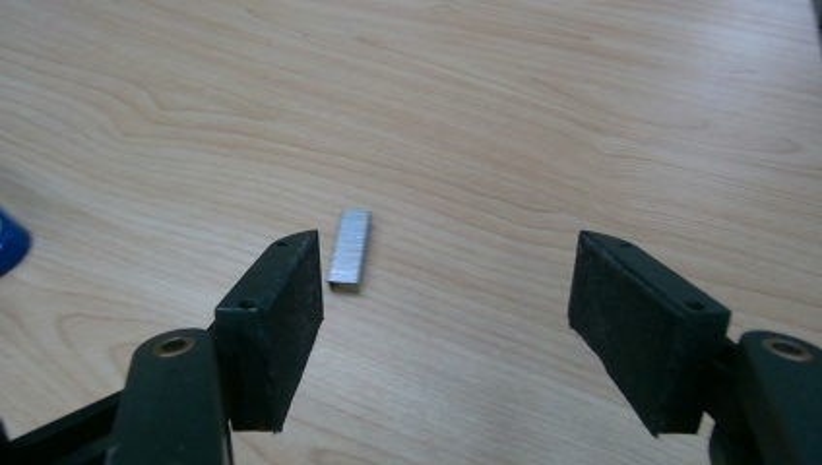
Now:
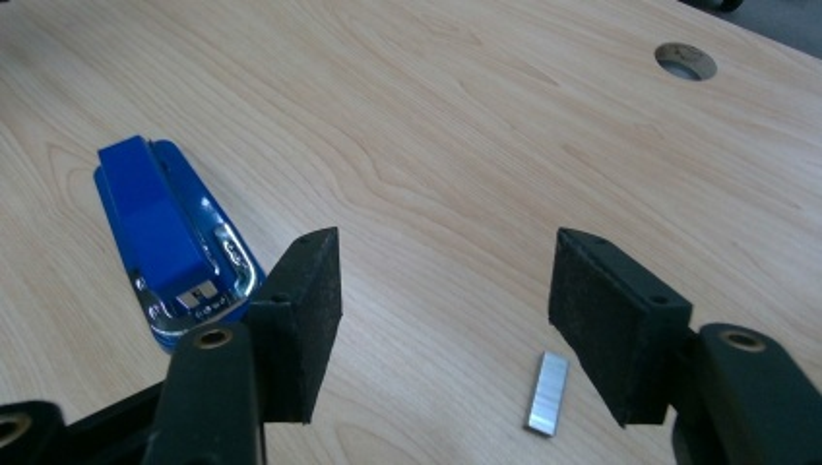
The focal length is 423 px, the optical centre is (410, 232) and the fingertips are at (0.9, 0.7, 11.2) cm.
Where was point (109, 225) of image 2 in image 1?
out of view
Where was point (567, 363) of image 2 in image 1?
[367, 216]
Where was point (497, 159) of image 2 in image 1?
[289, 64]
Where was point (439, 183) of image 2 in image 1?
[227, 97]
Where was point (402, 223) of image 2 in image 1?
[187, 142]
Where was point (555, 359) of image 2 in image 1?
[355, 213]
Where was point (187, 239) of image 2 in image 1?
out of view
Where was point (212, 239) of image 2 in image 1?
out of view
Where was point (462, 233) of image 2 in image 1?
[254, 134]
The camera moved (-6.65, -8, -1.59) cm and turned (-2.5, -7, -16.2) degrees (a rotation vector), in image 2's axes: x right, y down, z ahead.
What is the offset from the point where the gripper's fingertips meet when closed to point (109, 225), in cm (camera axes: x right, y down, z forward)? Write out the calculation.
Same point in image 1: out of view, so can't triangulate
Depth ≈ 22.2 cm
Right of the camera ≈ -16.0 cm
Down from the camera ≈ -0.3 cm
Offset = (right, down, depth) - fingertips = (-16.0, -0.3, 22.2) - (0.9, 0.7, 11.2) = (-16.9, -1.0, 11.0) cm
Would closing now pinch that exact spot? no
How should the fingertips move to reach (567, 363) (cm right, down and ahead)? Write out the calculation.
Same point in image 1: (367, 216)
Lens distortion: small
Corrected for the turn = (367, 216) rotated by (2.5, 7, 16.2) degrees = (427, 194)
Disparity in y = 194 - 363 = -169 px
Pixels from centre = 194 - 232 = -38 px
Depth = (focal length * move down - pixels from centre * move ahead) / disparity = (423 * (-8) - (-38) * (-1.59)) / (-169) = (-3384 - 60.42) / (-169) = -3444.42 / (-169) = 20.4 cm
Right of the camera = (x - centre x) * depth / focal length = (567 - 410) * 20.4 / 423 = 7.6 cm
Down from the camera = (y - centre y) * depth / focal length = (363 - 232) * 20.4 / 423 = 6.3 cm
Offset = (right, down, depth) - fingertips = (7.6, 6.3, 20.4) - (0.9, 0.7, 11.2) = (6.7, 5.6, 9.2) cm
Would closing now pinch that exact spot? no
